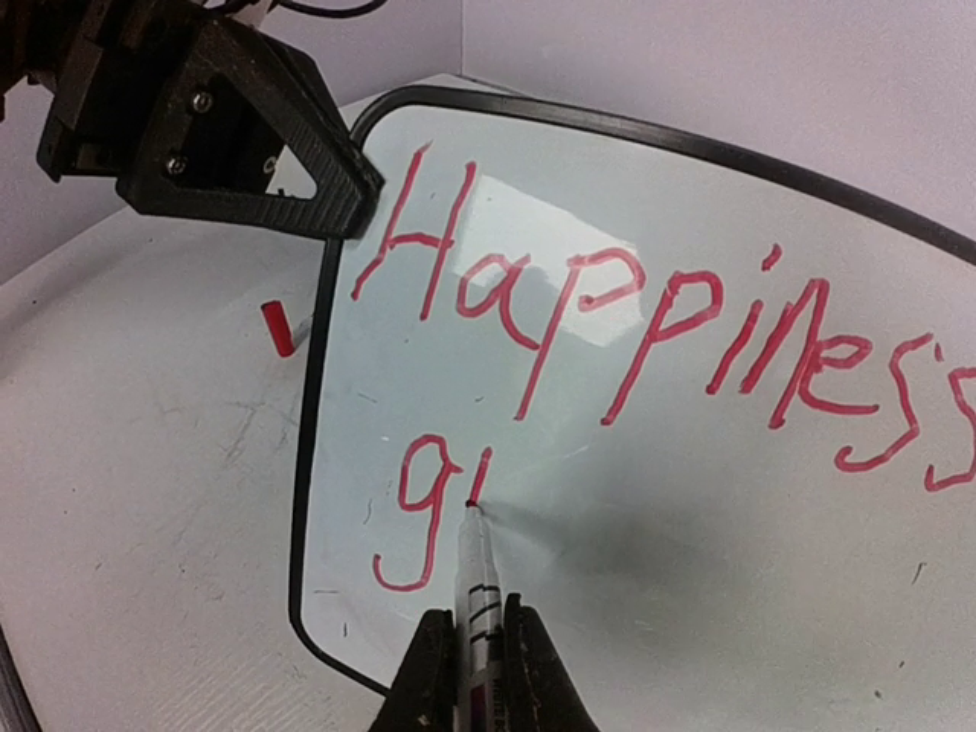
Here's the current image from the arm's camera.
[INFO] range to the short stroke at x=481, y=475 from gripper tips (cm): 5.3
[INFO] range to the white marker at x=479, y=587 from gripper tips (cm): 0.9
